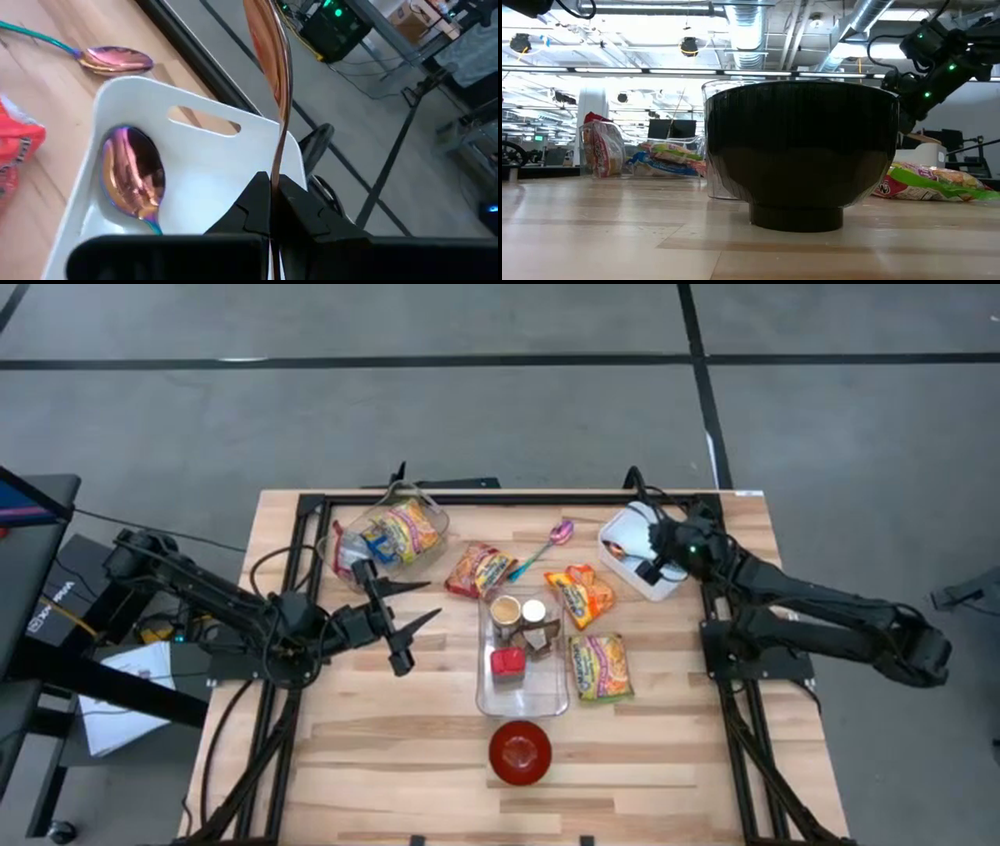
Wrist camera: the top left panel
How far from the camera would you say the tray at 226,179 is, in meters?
0.24
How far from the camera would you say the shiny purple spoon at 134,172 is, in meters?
0.16
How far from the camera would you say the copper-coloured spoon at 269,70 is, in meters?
0.10
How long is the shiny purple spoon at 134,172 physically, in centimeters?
6
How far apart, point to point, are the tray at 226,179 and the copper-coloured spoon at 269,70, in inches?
6
